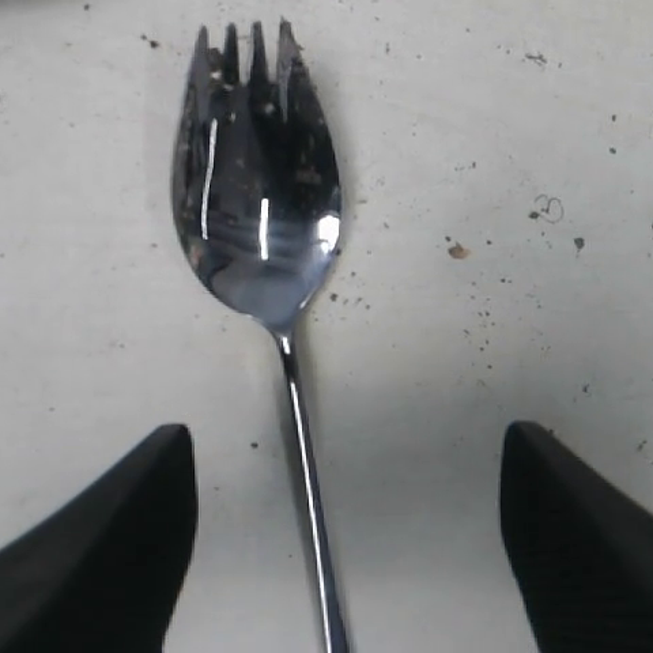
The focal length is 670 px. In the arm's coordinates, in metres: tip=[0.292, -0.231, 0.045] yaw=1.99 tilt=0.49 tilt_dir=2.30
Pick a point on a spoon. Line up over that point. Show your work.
Spoon: at (256, 180)
Spot straight below the gripper: (258, 389)
Error right in the picture ≈ -0.004 m
Error up in the picture ≈ 0.051 m
Picture right, in the arm's axes = (cos(yaw), sin(yaw)) = (cos(1.99), sin(1.99)) = (-0.407, 0.913)
Picture up, in the arm's axes = (-sin(yaw), cos(yaw)) = (-0.913, -0.407)
Move = error right × picture right + error up × picture up = -0.004 × (-0.407, 0.913) + 0.051 × (-0.913, -0.407) = (-0.045, -0.024) m
Target = tip + move = (0.292, -0.231) + (-0.045, -0.024) = (0.247, -0.255) m
Distance to move = √((-0.045)² + (-0.024)²) = 0.051 m
Lined up already (within 0.02 m)? 0.051 ≥ 0.02, so no
